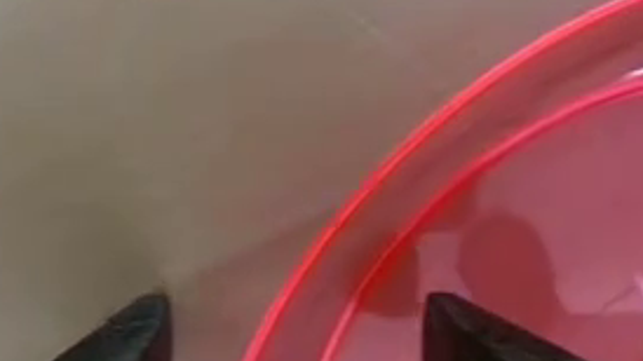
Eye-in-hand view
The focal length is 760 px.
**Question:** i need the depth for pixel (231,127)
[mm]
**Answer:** Around 93 millimetres.

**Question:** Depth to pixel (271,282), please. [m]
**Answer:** Around 0.105 metres.

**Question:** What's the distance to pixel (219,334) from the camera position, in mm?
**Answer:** Around 104 millimetres.

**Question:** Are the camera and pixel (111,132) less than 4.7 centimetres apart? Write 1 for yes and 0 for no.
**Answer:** 0

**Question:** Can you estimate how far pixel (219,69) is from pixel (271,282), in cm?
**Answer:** Around 3.2 centimetres.

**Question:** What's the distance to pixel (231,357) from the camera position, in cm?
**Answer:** Around 10.7 centimetres.

